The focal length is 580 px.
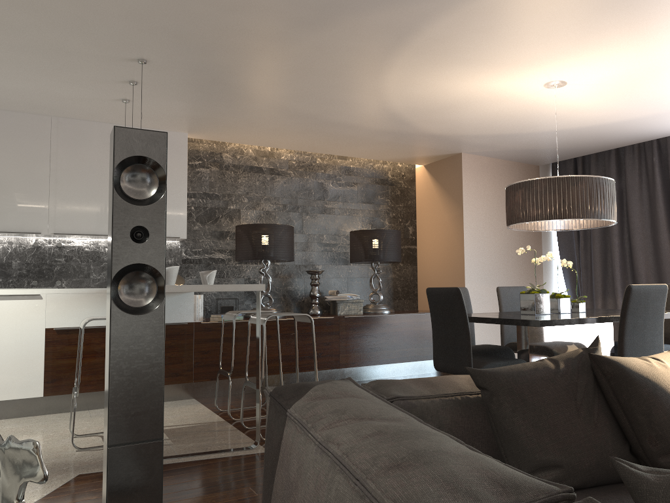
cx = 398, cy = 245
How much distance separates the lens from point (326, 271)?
6657mm

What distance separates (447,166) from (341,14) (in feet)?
12.2

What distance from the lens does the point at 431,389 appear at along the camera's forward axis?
1.67 meters

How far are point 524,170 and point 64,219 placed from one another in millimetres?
5041

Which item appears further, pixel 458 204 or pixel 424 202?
pixel 424 202

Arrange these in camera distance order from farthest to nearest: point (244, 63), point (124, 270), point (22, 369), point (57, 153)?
point (57, 153) → point (22, 369) → point (244, 63) → point (124, 270)

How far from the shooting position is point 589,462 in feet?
4.95

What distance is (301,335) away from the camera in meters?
5.70

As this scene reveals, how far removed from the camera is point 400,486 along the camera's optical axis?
0.82 meters

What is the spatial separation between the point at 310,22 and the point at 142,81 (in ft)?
5.35

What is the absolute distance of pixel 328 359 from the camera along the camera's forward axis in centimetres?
583

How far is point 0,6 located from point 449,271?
4819 mm

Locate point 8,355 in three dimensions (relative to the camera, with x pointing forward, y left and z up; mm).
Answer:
(4445, 3008, -850)

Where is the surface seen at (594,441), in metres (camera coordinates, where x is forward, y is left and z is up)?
(1.54, -0.52, -0.52)

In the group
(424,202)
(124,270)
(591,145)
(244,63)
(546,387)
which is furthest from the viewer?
(424,202)

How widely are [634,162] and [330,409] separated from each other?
241 inches

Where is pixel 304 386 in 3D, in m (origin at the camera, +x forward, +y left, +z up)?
(1.55, 0.25, -0.38)

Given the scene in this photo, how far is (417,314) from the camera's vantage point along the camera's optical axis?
21.1 ft

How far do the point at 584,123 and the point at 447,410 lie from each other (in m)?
4.51

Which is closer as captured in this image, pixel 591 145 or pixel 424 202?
pixel 591 145

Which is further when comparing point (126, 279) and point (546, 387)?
point (546, 387)

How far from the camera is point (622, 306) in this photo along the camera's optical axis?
127 inches

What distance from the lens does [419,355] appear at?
640cm
